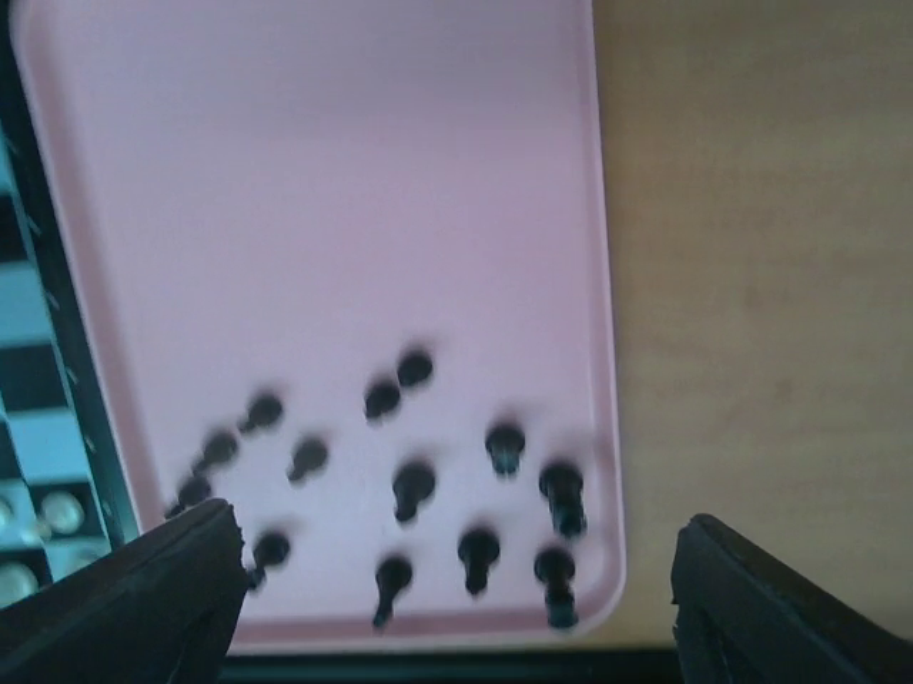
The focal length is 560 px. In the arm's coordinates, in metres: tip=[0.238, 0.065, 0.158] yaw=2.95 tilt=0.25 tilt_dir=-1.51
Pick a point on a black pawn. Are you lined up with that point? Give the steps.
Black pawn: pixel (552, 569)
Spot straight below the gripper: (488, 351)
Offset right in the picture ~ 0.030 m
Offset up in the picture ~ -0.097 m
Picture right, in the arm's axes = (cos(yaw), sin(yaw)) = (cos(2.95), sin(2.95)) = (-0.982, 0.190)
Picture up, in the arm's axes = (-sin(yaw), cos(yaw)) = (-0.190, -0.982)
Move = offset right * picture right + offset up * picture up = 0.030 * (-0.982, 0.190) + (-0.097) * (-0.190, -0.982) = (-0.011, 0.101) m
Goal = tip + move = (0.238, 0.065) + (-0.011, 0.101) = (0.227, 0.166) m
Length of the move = sqrt((-0.011)**2 + 0.101**2) = 0.102 m
Lined up (within 0.02 m)? 0.102 >= 0.02, so no
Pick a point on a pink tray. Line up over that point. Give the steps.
Pink tray: pixel (303, 188)
Spot straight below the gripper: (488, 351)
Offset right in the picture ~ -0.077 m
Offset up in the picture ~ 0.068 m
Picture right, in the arm's axes = (cos(yaw), sin(yaw)) = (cos(2.95), sin(2.95)) = (-0.982, 0.190)
Picture up, in the arm's axes = (-sin(yaw), cos(yaw)) = (-0.190, -0.982)
Move = offset right * picture right + offset up * picture up = -0.077 * (-0.982, 0.190) + 0.068 * (-0.190, -0.982) = (0.063, -0.081) m
Goal = tip + move = (0.238, 0.065) + (0.063, -0.081) = (0.301, -0.016) m
Length of the move = sqrt(0.063**2 + (-0.081)**2) = 0.103 m
Lined up before the move (within 0.02 m)? 0.103 >= 0.02, so no
